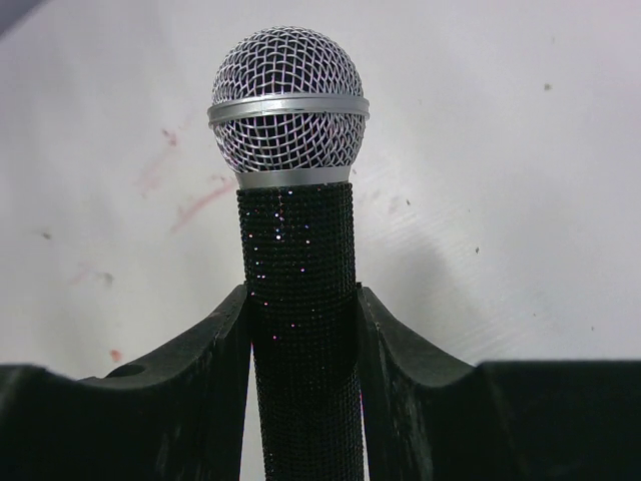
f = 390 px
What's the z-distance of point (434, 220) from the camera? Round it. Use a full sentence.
From where the picture was taken, point (434, 220) is about 28cm away.
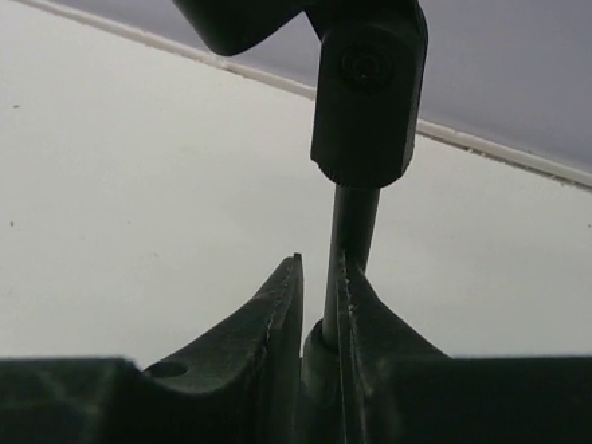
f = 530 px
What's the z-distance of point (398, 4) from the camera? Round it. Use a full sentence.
From where the picture was taken, point (398, 4) is about 11cm away.
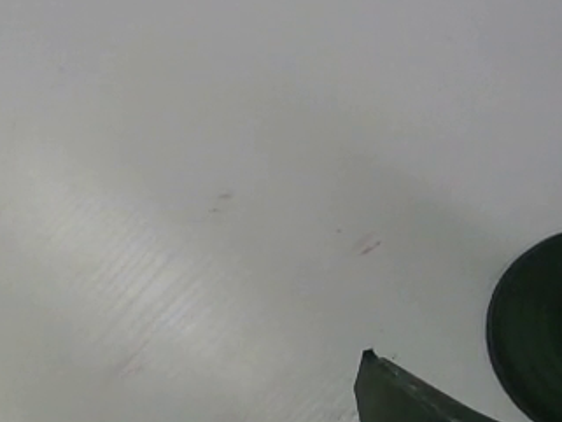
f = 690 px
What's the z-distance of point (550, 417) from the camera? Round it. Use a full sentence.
From where the picture was taken, point (550, 417) is about 33cm away.
